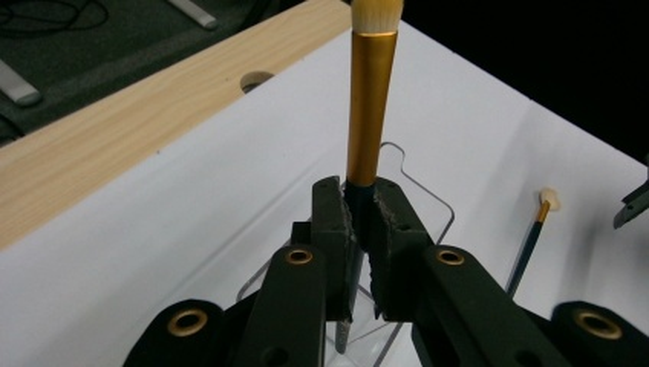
the point at 409,260 depth from viewpoint (millimeters) = 79
far object the point at 253,68 vs the point at 360,107 = point at 253,68
depth of the point at 599,217 (millimeters) = 358
